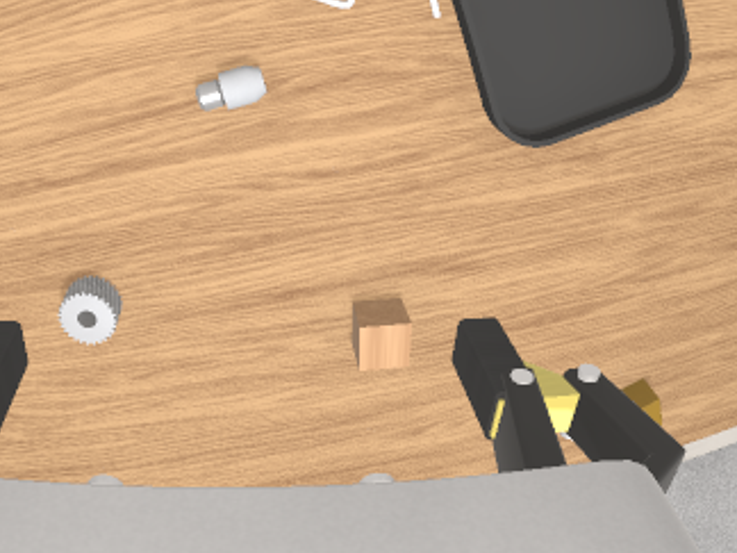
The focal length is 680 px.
**Is the block near (381, 333) less than 0.6 m out from the lens? Reply YES or NO.**
YES

**Is the spot at (69, 7) less than 0.13 m out from the lens? Reply YES or NO.**
NO

**Is the gear near (89, 299) less than 0.2 m out from the lens? Reply YES or NO.**
NO

**Is the plug near (233, 89) less than 0.2 m out from the lens? Reply YES or NO.**
NO

**Is the spot at (233, 192) less than 0.3 m out from the lens? Reply YES or NO.**
NO

**Is the spot at (62, 112) less than 0.8 m out from the lens? Reply YES or NO.**
YES

**At what distance from the camera does the spot at (374, 362) appear? Give it in metres. A rough figure will do.**
about 0.41 m

